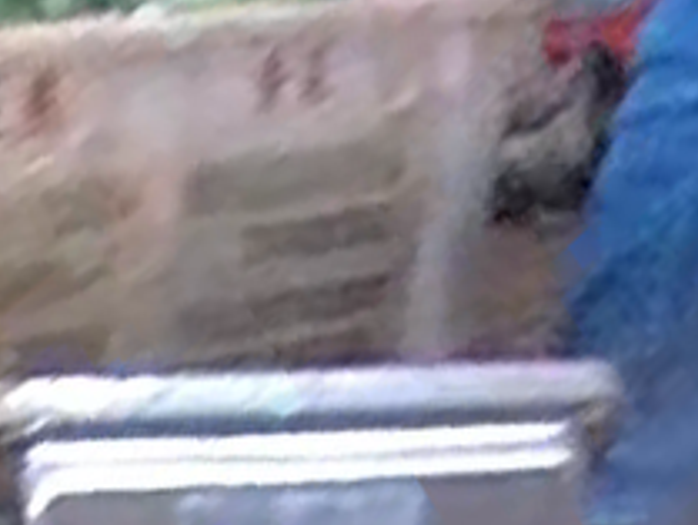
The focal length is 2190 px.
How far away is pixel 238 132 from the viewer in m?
1.413

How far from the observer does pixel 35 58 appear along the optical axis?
128.3 cm

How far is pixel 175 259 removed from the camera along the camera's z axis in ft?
4.722

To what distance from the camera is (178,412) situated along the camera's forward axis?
777mm

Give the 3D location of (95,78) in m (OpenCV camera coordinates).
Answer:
(-0.151, -0.109, 1.314)

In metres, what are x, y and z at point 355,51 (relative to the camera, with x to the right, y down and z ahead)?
(0.004, -0.135, 1.409)

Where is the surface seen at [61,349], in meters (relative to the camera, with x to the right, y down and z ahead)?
(-0.185, 0.056, 1.413)

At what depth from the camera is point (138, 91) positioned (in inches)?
52.61

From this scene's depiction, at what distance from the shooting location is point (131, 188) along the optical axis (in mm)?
1384

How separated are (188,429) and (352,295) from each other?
0.748m

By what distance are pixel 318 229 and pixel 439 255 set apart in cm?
11.3

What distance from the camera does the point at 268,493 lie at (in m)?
0.780

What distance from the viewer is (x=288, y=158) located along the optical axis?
144.3 centimetres

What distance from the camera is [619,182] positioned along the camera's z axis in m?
1.362

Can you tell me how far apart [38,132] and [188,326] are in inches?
8.12

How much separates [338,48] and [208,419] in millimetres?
657

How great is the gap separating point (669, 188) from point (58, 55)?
373mm

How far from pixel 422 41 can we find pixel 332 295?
0.657 ft
